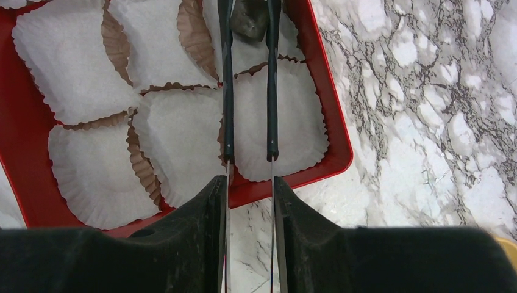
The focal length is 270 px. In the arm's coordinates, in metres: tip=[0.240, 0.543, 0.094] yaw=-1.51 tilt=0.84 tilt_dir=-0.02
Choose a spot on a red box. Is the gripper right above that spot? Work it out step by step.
Red box: at (27, 122)
Where the gripper would land: (247, 169)
Gap right in the image ~ -0.146 m
Gap up in the image ~ 0.036 m
Image right, in the arm's axes = (cos(yaw), sin(yaw)) = (cos(-1.51), sin(-1.51)) = (0.061, -0.998)
Image up, in the arm's axes = (-sin(yaw), cos(yaw)) = (0.998, 0.061)
Move = gap right * image right + gap up * image up = -0.146 * (0.061, -0.998) + 0.036 * (0.998, 0.061) = (0.027, 0.148) m
Target = tip + move = (0.240, 0.543) + (0.027, 0.148) = (0.267, 0.691) m
Distance to move = sqrt(0.027**2 + 0.148**2) = 0.150 m
Lined up (within 0.02 m)? 0.150 >= 0.02, so no
